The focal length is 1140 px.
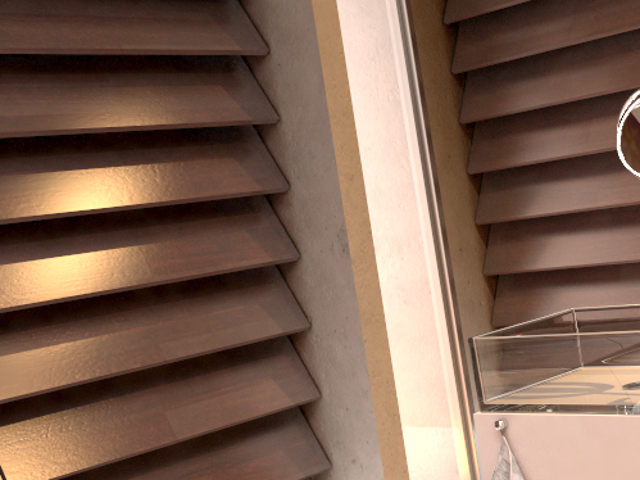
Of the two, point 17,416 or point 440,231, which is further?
point 440,231

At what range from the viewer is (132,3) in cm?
285

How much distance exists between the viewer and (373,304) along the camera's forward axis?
3037 millimetres

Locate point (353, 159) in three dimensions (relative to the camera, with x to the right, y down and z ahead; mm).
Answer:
(88, -214, 3036)

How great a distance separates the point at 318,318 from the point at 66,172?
84 cm

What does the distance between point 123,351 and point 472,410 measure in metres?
1.82

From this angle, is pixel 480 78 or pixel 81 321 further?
pixel 480 78

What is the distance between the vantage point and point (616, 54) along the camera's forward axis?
3.88 m

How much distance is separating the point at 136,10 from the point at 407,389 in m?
1.72

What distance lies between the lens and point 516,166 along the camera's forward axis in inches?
163

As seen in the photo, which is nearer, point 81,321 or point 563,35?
point 81,321

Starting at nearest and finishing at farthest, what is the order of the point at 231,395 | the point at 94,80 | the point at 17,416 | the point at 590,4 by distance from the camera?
1. the point at 17,416
2. the point at 94,80
3. the point at 231,395
4. the point at 590,4

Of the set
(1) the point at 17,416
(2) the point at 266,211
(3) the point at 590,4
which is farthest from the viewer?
(3) the point at 590,4

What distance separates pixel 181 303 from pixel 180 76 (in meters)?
0.59

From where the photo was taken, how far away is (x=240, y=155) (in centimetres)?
305

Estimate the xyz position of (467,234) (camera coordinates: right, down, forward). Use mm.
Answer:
(540, -24, 4236)

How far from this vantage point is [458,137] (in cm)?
426

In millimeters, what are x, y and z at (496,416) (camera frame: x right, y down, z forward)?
(289, 288, 1917)

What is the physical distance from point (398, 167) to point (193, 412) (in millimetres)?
1516

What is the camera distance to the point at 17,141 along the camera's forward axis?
259cm

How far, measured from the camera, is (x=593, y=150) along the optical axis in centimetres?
391

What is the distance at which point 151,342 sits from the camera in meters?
2.73

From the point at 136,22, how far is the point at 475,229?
1861 mm
